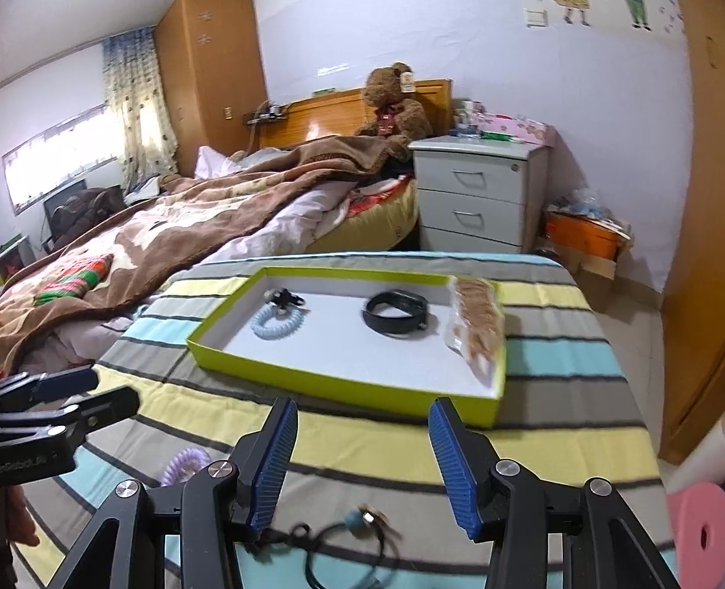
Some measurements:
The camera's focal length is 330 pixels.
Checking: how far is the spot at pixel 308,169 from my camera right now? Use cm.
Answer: 111.9 cm
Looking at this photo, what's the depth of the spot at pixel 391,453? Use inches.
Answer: 7.9 in
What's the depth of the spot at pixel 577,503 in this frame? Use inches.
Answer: 2.3 in
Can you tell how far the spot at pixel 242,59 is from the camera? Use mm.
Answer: 1813 mm
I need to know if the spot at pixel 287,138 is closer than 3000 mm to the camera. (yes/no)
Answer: yes
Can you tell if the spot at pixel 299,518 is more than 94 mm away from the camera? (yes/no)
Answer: yes
